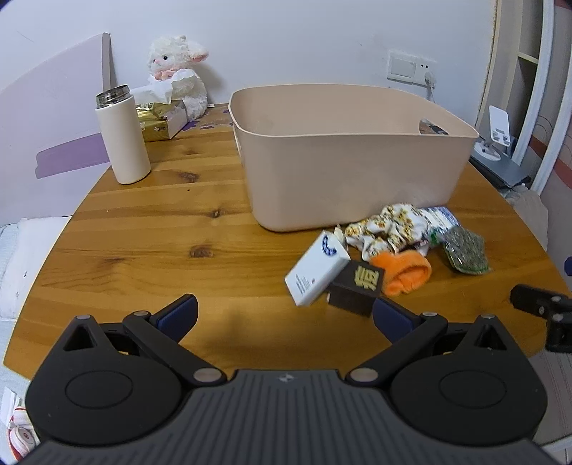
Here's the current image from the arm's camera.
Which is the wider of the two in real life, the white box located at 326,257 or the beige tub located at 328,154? The beige tub
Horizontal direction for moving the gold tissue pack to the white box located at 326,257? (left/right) Right
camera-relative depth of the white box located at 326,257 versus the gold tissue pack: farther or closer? Closer
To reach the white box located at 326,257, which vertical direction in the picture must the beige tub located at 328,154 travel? Down
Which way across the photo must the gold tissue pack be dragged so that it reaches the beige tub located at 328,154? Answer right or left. Right
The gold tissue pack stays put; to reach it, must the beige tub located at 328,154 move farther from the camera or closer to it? Farther
